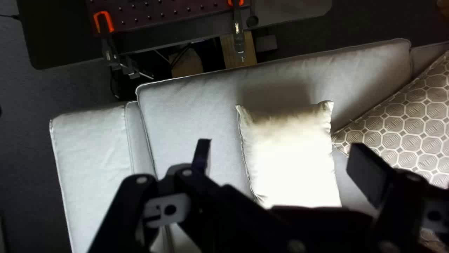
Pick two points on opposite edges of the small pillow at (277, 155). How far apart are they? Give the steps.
Actual size ≈ 24.7 cm
Edge pixels: (243, 158), (332, 152)
Size in the image = √((332 - 243)² + (158 - 152)²) = 89 px
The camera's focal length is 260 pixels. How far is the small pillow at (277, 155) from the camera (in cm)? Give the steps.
Distance from the camera = focal length × actual size / size in the image = 260 × 24.7 / 89 = 72.2 cm
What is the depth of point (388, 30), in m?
1.33
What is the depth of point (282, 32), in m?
1.35
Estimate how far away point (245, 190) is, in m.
0.86
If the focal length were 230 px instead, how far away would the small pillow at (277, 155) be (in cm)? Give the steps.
Distance from the camera = focal length × actual size / size in the image = 230 × 24.7 / 89 = 63.8 cm
